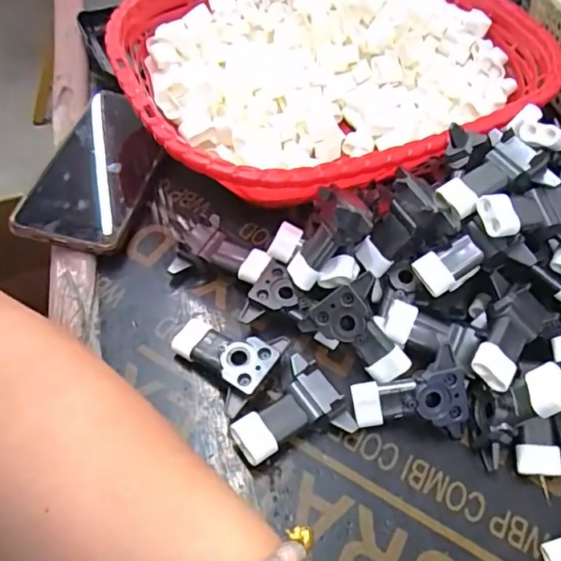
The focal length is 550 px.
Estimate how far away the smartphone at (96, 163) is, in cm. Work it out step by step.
Opposite edges: (123, 95), (24, 237)
True span across the view ≈ 13.5 cm
Apparent span = √((123 − 24)² + (237 − 95)²) = 173 px
Depth = focal length × true span / apparent span = 550 × 13.5 / 173 = 42.9 cm
